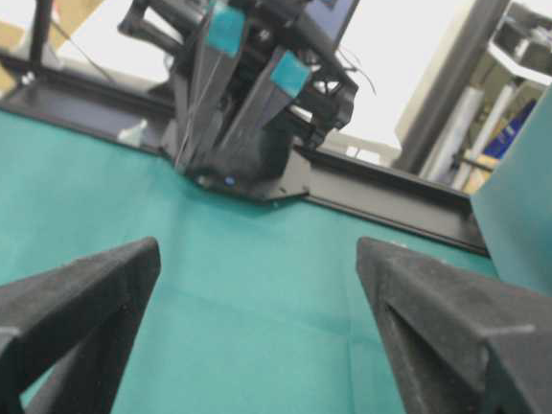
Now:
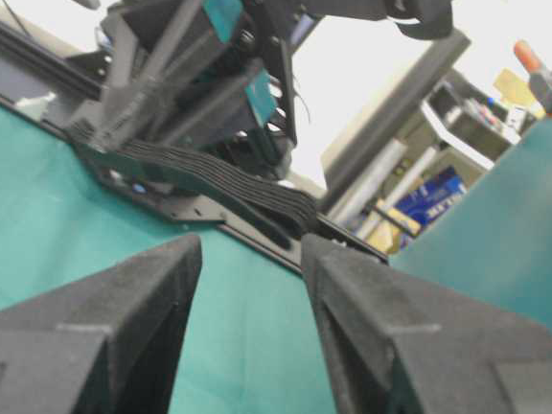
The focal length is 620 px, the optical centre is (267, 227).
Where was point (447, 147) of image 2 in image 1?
[523, 81]
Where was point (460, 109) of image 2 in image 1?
[528, 41]
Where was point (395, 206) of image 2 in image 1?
[483, 152]
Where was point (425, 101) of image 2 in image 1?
[490, 42]
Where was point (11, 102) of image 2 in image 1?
[114, 136]
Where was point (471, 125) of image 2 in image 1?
[542, 53]
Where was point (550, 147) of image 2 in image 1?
out of view
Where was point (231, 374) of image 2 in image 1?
[337, 311]
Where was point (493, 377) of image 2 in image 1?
on the gripper
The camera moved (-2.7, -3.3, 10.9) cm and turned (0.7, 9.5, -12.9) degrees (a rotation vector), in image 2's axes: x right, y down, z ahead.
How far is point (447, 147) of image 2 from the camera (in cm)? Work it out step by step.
Same point in image 1: (523, 81)
Lens distortion: small
Corrected for the turn = (523, 81) rotated by (-0.7, -9.5, 12.9) degrees = (433, 143)
Parallax in x = 433 - 447 = -14 px
Pixels from centre = 433 - 267 = 166 px
Depth = (focal length · move right - pixels from centre · move ahead) / parallax = (620 · (-2.7) - 166 · 10.9) / (-14) = (-1674 - 1809.4) / (-14) = -3483.4 / (-14) = 248.8 cm
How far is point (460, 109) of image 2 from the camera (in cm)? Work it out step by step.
Same point in image 1: (528, 41)
Lens distortion: small
Corrected for the turn = (528, 41) rotated by (-0.7, -9.5, 12.9) degrees = (445, 108)
Parallax in x = 445 - 460 = -15 px
Pixels from centre = 445 - 267 = 178 px
Depth = (focal length · move right - pixels from centre · move ahead) / parallax = (620 · (-2.7) - 178 · 10.9) / (-15) = (-1674 - 1940.2) / (-15) = -3614.2 / (-15) = 240.9 cm
